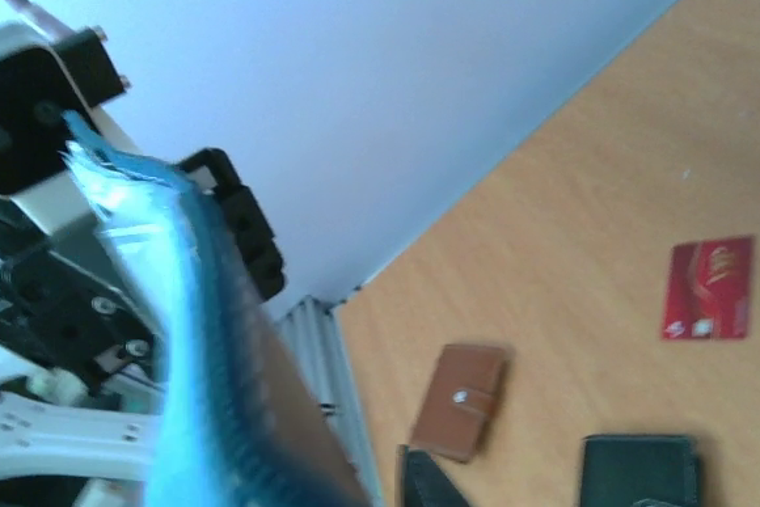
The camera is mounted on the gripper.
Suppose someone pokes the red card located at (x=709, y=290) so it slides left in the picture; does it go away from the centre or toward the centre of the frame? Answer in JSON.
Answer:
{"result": "toward the centre"}
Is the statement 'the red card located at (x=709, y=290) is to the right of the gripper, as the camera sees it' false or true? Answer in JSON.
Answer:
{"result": "true"}
